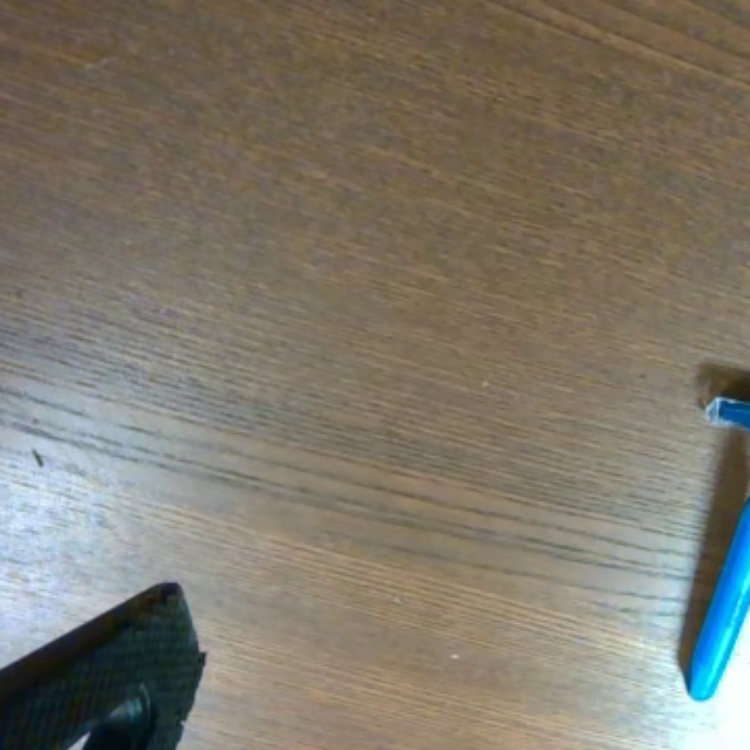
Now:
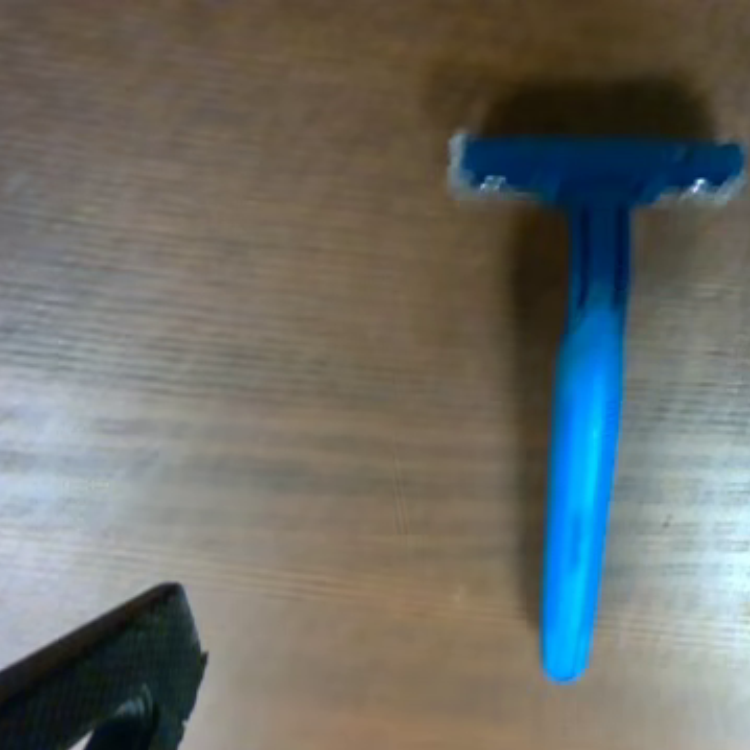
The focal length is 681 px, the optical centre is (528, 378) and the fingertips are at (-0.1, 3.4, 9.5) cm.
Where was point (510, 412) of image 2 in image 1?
[702, 530]
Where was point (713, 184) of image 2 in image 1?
out of view
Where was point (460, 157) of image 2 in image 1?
[716, 408]
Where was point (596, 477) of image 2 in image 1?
out of view
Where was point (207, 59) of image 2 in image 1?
[603, 343]
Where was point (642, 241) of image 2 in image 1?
out of view
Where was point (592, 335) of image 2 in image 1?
out of view
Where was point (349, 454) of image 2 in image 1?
[606, 544]
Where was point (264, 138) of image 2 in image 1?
[617, 381]
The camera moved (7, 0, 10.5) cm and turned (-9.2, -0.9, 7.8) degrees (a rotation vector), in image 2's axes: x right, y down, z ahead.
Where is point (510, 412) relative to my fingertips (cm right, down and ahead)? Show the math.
Match in image 1: (702, 530)
Lens distortion: small
Without the rotation = (702, 530) rotated by (9.2, 0.9, -7.8) degrees = (721, 394)
Parallax in x = 721 - 510 = 211 px
Pixels from centre = 721 - 528 = 193 px
Depth = (focal length * move right - pixels from centre * move ahead) / parallax = (681 * 7 - 193 * 10.5) / 211 = (4767 - 2026.5) / 211 = 2740.5 / 211 = 13.0 cm
Right of the camera = (x - centre x) * depth / focal length = (510 - 528) * 13.0 / 681 = -0.3 cm
Down from the camera = (y - centre y) * depth / focal length = (412 - 378) * 13.0 / 681 = 0.6 cm
Offset = (right, down, depth) - fingertips = (-0.3, 0.6, 13.0) - (-0.1, 3.4, 9.5) = (-0.2, -2.8, 3.5) cm
Between the fingers? no
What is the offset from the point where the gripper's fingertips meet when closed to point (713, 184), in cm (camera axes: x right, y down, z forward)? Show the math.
Match in image 1: out of view, so can't triangulate
Estimated depth: about 9.9 cm
Right of the camera = (x - centre x) * depth / focal length = (713 - 528) * 9.9 / 681 = 2.7 cm
Down from the camera = (y - centre y) * depth / focal length = (184 - 378) * 9.9 / 681 = -2.8 cm
Offset = (right, down, depth) - fingertips = (2.7, -2.8, 9.9) - (-0.1, 3.4, 9.5) = (2.8, -6.2, 0.4) cm
Between the fingers? no
